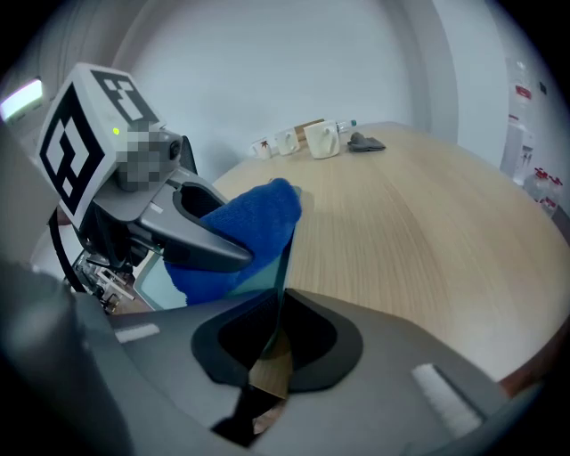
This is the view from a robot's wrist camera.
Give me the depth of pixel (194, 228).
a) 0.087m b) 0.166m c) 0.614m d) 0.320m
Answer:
a) 0.087m
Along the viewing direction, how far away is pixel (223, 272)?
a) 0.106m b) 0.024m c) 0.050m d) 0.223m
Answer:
a) 0.106m
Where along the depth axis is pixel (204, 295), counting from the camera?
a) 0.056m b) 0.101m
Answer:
b) 0.101m
